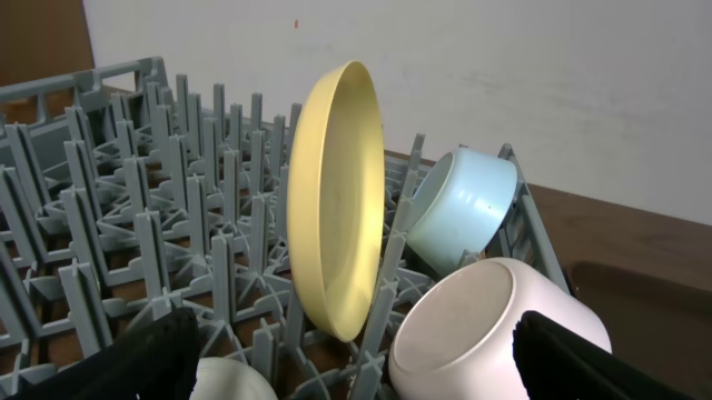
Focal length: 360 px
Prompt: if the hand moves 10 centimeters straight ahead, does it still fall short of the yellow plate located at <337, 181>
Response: yes

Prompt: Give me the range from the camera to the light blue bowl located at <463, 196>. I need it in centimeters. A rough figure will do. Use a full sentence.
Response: The distance from the camera to the light blue bowl located at <463, 196> comes out to 28 centimeters.

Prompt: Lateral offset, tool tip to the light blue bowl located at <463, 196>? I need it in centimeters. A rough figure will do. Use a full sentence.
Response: For the fingers to line up with the light blue bowl located at <463, 196>, the hand should shift 8 centimeters to the right.

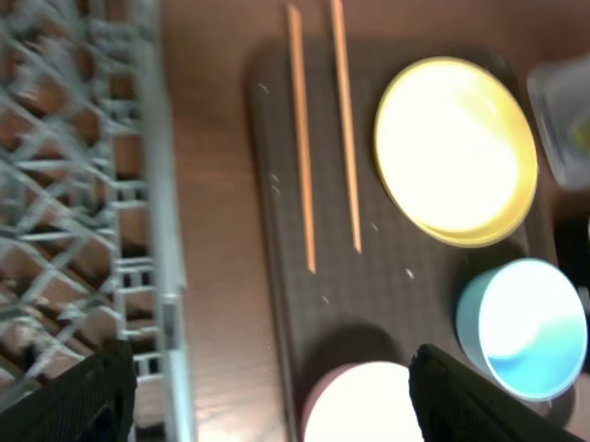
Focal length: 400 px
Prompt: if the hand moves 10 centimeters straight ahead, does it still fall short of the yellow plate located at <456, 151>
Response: yes

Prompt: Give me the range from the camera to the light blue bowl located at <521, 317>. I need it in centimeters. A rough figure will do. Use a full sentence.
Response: The distance from the camera to the light blue bowl located at <521, 317> comes out to 40 centimeters.

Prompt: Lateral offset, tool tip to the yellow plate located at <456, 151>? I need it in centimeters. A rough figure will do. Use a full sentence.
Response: For the fingers to line up with the yellow plate located at <456, 151>, the hand should shift 19 centimeters to the right.

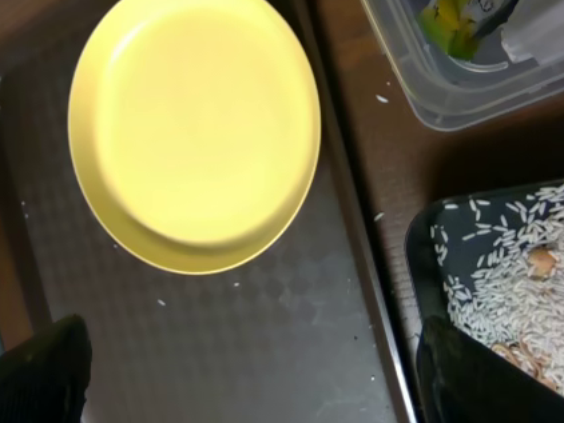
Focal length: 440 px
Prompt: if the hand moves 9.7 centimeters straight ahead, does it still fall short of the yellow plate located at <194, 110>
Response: yes

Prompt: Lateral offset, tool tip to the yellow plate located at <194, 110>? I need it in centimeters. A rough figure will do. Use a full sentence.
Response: For the fingers to line up with the yellow plate located at <194, 110>, the hand should shift 4 centimeters to the left.

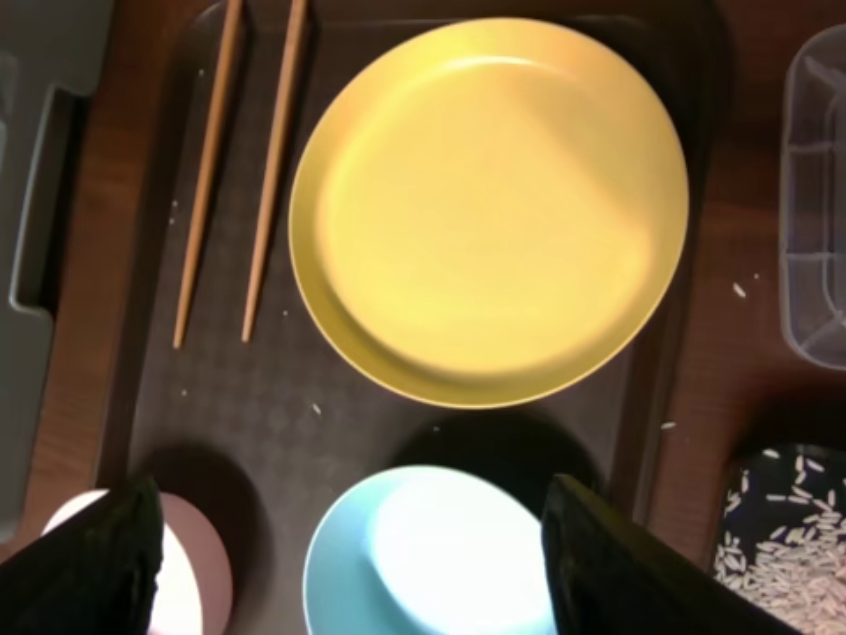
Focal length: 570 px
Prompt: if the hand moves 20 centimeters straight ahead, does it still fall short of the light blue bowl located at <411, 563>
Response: no

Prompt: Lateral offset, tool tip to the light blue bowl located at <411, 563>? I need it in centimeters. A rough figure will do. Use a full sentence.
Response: For the fingers to line up with the light blue bowl located at <411, 563>, the hand should shift 3 centimeters to the right.

